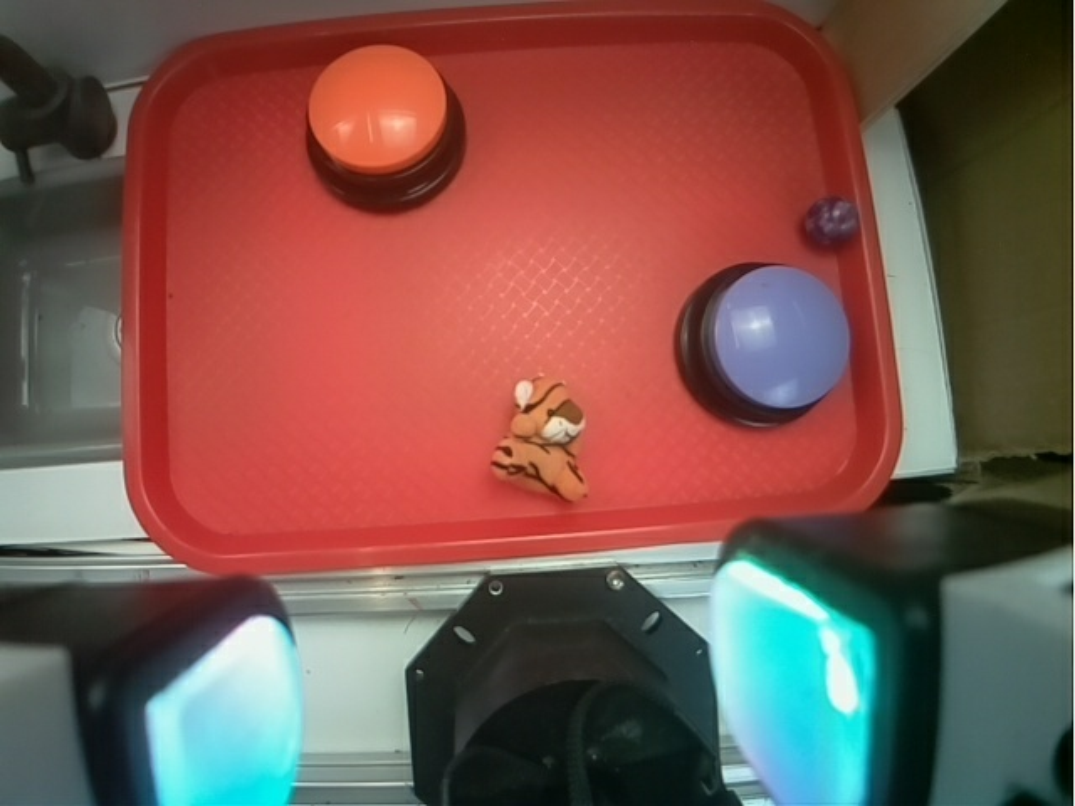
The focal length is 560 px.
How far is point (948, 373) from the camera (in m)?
0.302
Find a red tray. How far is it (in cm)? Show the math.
Pixel: (187, 301)
Endpoints: (122, 309), (878, 256)
Span in pixels = √((878 − 122)² + (309 − 256)²) = 758 px
True span ≈ 40.3 cm
Depth = focal length × true span / span in pixels = 560 × 40.3 / 758 = 29.8 cm
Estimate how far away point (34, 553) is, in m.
0.278
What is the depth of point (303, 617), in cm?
28.0
